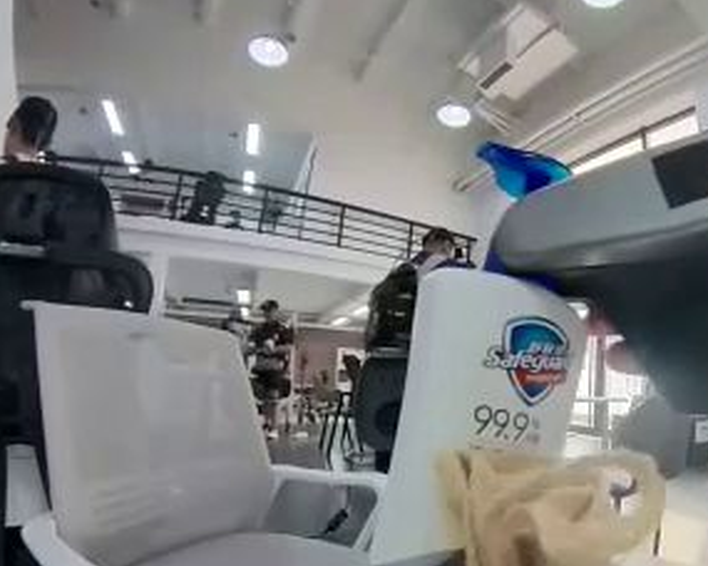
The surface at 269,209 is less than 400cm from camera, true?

nope

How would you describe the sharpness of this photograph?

Somewhat soft and blurry

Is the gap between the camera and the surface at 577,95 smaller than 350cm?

nope

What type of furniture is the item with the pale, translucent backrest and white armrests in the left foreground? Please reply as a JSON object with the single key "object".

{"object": "chair"}

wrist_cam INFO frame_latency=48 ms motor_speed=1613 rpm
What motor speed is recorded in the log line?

1613 rpm

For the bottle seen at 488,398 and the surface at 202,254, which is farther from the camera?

the surface at 202,254

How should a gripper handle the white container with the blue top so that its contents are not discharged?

Grip it firmly around the body, keep it upright, and avoid pressing down on the blue top.

